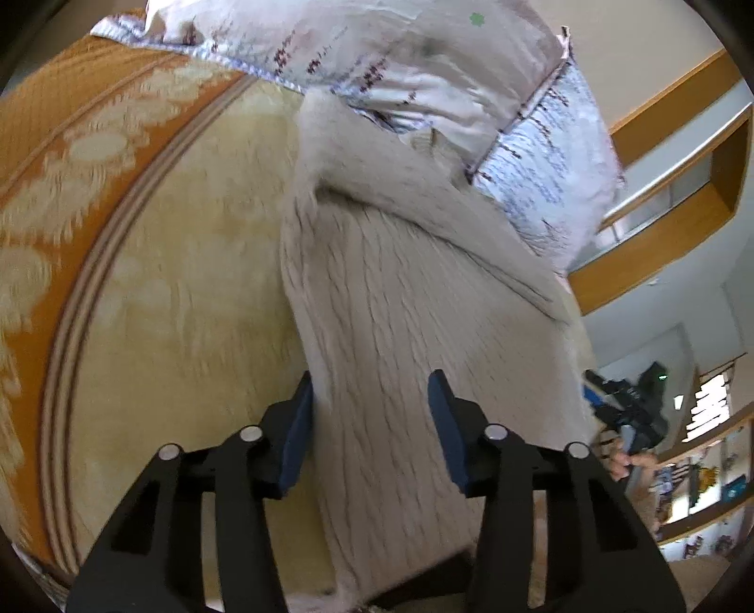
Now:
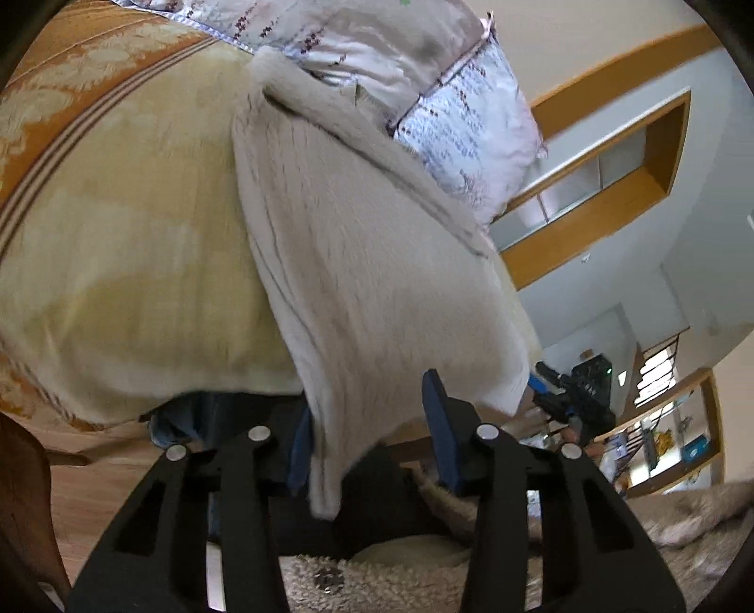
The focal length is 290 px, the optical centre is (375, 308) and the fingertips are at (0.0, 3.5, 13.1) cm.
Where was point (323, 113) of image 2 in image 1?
[400, 199]
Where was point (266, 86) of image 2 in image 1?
[321, 179]
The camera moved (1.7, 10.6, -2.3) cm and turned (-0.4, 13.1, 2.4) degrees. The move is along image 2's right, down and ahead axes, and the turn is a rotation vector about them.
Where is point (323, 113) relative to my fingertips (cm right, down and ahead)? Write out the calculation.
Same point in image 1: (400, 199)
Lens distortion: too large to triangulate
Estimated depth ≈ 23.7 cm
Right of the camera ≈ -5.1 cm
Down from the camera ≈ -19.2 cm
From the fingertips = (right, down, depth) - fingertips = (-5.1, -19.2, 23.7) - (0.0, 3.5, 13.1) = (-5.1, -22.7, 10.6) cm
Would closing now pinch that exact spot? no
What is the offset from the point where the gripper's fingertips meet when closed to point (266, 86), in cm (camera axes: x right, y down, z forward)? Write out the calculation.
Same point in image 1: (321, 179)
Lens distortion: too large to triangulate
Estimated depth ≈ 17.7 cm
Right of the camera ≈ -9.0 cm
Down from the camera ≈ -18.5 cm
From the fingertips = (right, down, depth) - fingertips = (-9.0, -18.5, 17.7) - (0.0, 3.5, 13.1) = (-9.0, -22.0, 4.6) cm
Would closing now pinch that exact spot? no
